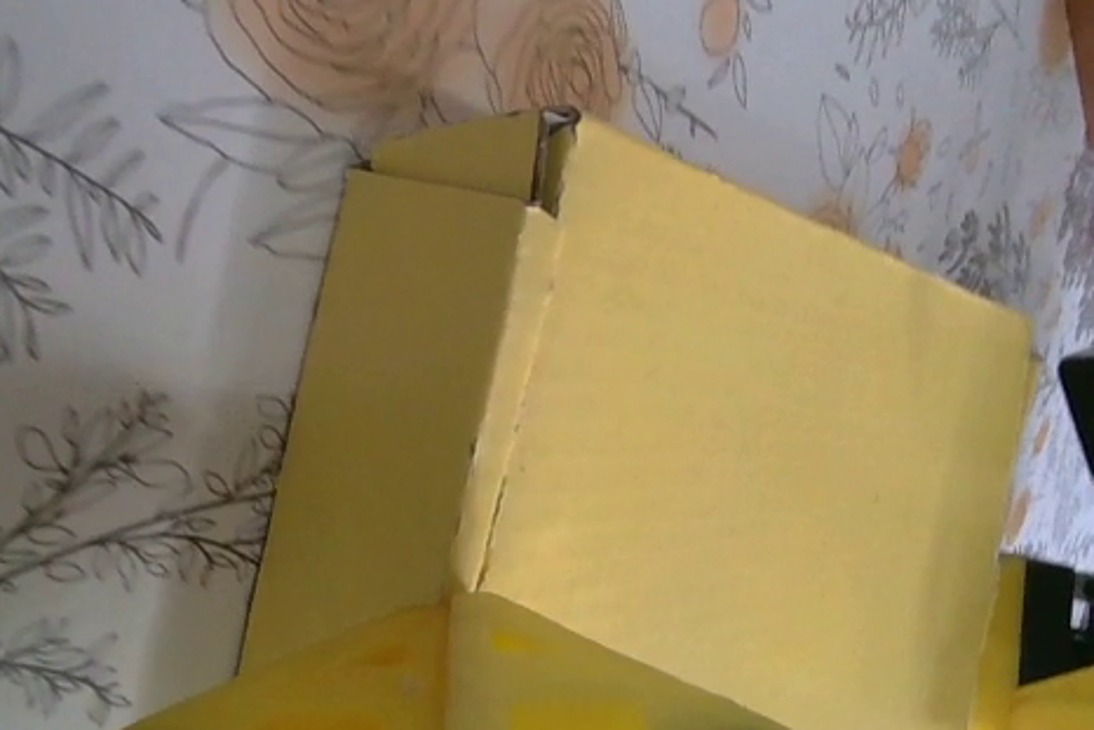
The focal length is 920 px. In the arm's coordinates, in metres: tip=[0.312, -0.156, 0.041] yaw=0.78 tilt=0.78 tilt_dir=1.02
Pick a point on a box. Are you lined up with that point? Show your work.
Box: pixel (724, 428)
Where the gripper would land if lowered vertically: (330, 574)
Offset right in the picture ≈ 0.053 m
Offset up in the picture ≈ 0.008 m
Picture right, in the arm's axes = (cos(yaw), sin(yaw)) = (cos(0.78), sin(0.78)) = (0.711, 0.703)
Picture up, in the arm's axes = (-sin(yaw), cos(yaw)) = (-0.703, 0.711)
Move = offset right · picture right + offset up · picture up = 0.053 · (0.711, 0.703) + 0.008 · (-0.703, 0.711) = (0.032, 0.043) m
Goal = tip + move = (0.312, -0.156) + (0.032, 0.043) = (0.344, -0.113) m
Length of the move = √(0.032² + 0.043²) = 0.054 m
Lined up (within 0.02 m)? 0.054 ≥ 0.02, so no
